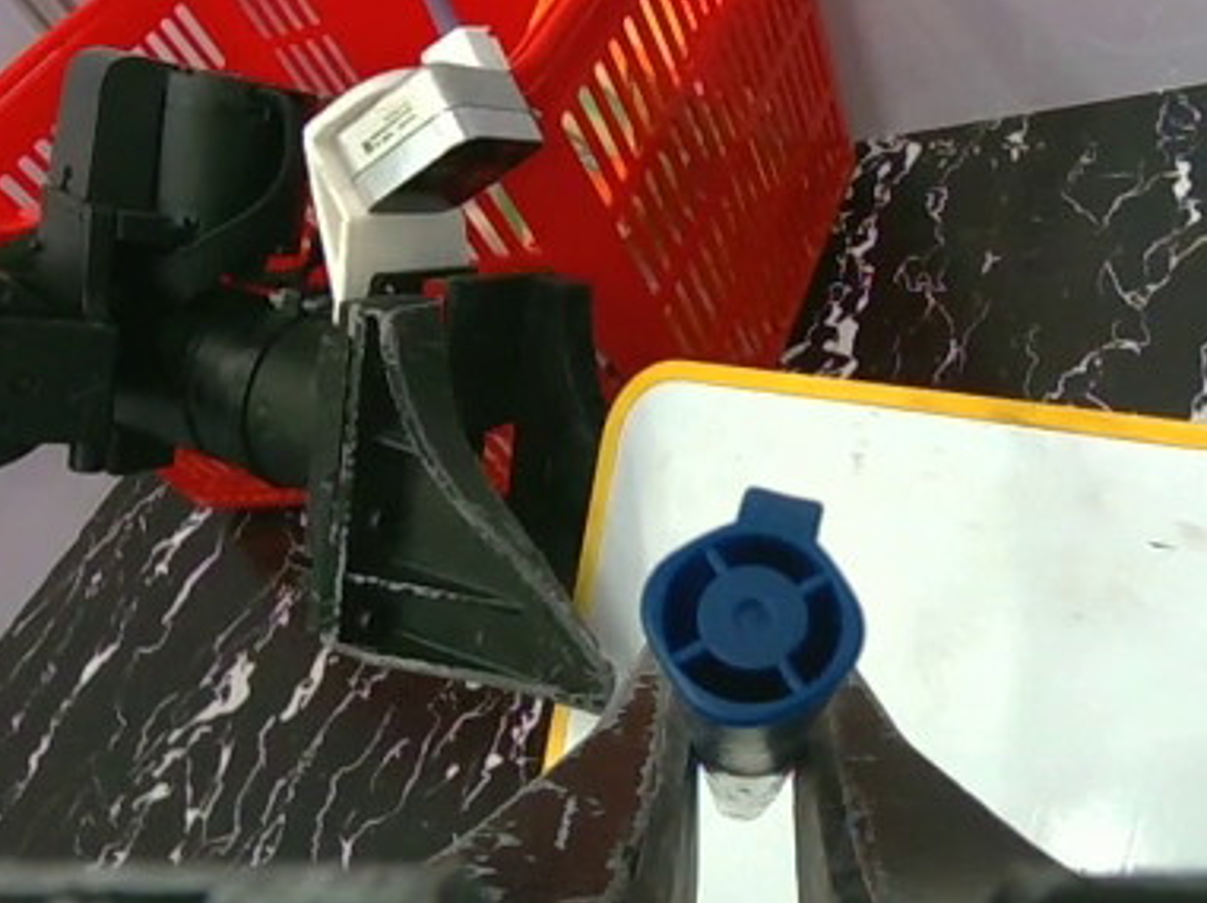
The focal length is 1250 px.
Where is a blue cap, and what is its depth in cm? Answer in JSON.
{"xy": [752, 619], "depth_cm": 10.2}
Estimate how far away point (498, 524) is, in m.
0.328
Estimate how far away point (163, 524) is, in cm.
78.8
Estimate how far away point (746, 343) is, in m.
0.602
